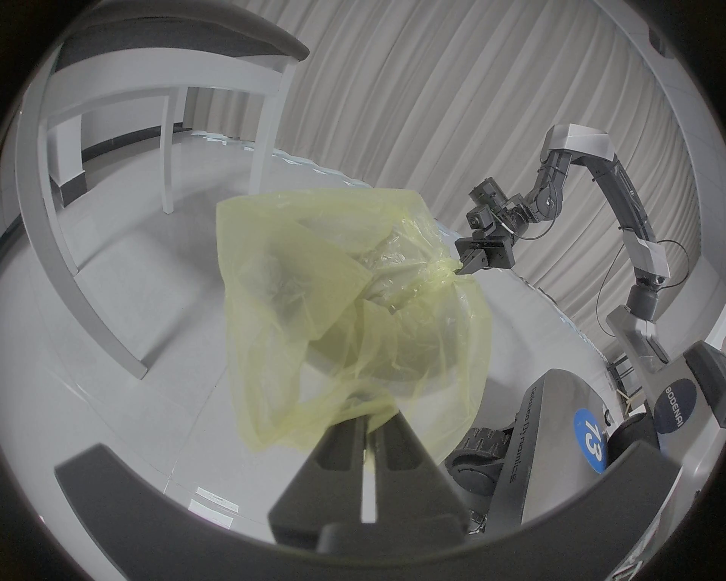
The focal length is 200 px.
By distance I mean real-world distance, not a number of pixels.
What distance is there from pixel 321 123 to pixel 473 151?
0.975 m

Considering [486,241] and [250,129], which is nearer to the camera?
[486,241]

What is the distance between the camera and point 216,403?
0.226 meters

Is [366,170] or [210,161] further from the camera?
[366,170]

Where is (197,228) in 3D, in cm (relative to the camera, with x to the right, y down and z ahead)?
(-46.5, -17.5, 43.3)

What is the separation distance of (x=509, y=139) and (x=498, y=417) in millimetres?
1401

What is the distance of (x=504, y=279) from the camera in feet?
3.778

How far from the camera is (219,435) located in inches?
7.74

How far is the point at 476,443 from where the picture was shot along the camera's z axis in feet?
0.762

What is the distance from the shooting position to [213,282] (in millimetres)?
360

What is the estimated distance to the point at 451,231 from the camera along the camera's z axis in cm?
127.9

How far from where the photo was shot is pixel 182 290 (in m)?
0.311

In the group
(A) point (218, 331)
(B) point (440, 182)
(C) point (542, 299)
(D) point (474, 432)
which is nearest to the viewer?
(D) point (474, 432)

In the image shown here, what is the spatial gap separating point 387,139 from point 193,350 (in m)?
1.343

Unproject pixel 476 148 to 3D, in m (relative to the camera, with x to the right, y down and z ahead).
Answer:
(0.680, -0.851, 0.905)

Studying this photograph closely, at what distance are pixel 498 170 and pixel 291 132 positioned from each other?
4.465ft

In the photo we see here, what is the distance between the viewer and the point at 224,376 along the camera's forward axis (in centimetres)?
25.7

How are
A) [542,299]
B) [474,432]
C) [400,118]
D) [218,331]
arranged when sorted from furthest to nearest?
[542,299] → [400,118] → [218,331] → [474,432]

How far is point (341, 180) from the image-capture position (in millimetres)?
1170

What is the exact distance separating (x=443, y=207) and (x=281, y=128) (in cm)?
124.4

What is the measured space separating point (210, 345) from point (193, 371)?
54 mm

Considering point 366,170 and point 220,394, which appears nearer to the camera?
point 220,394

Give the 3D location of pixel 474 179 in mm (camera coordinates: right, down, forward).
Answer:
(706, -697, 1025)
